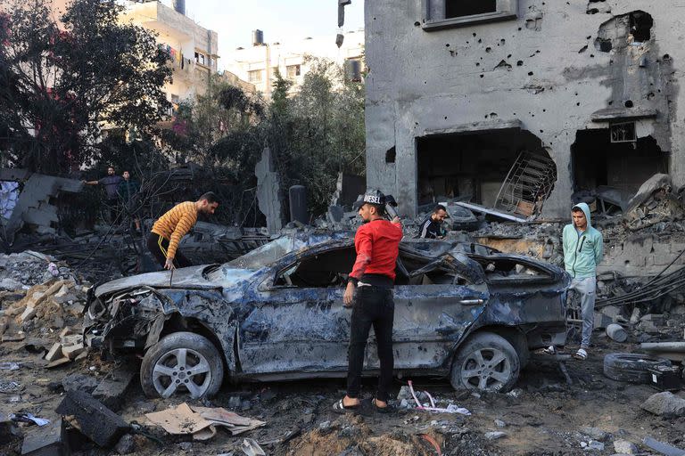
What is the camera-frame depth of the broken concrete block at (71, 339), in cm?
710.9
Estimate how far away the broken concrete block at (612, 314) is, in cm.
1031.2
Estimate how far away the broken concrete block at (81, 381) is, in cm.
584.4
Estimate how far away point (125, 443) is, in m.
4.461
